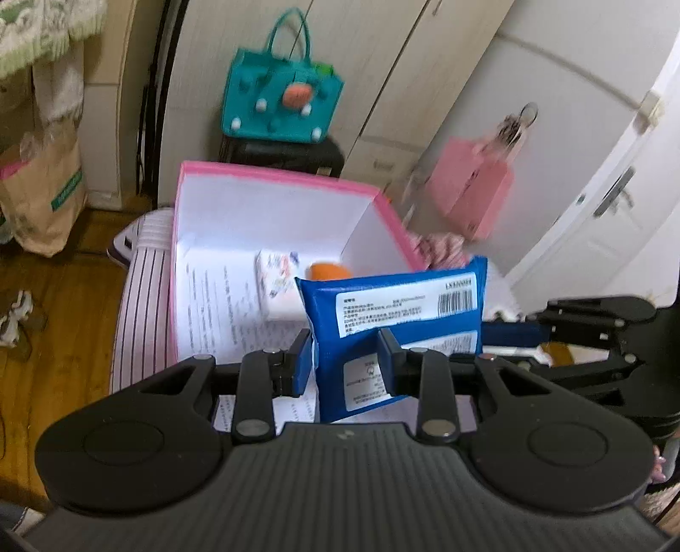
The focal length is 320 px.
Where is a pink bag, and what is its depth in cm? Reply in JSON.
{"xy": [471, 181], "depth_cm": 98.1}
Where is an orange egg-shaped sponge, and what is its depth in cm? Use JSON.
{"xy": [319, 271], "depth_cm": 32.7}
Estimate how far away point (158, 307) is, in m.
0.247
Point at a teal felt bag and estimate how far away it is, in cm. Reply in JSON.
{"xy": [275, 98], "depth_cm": 68.6}
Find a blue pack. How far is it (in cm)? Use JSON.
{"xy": [428, 309], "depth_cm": 16.5}
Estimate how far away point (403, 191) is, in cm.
127.6
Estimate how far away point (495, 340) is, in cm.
18.2
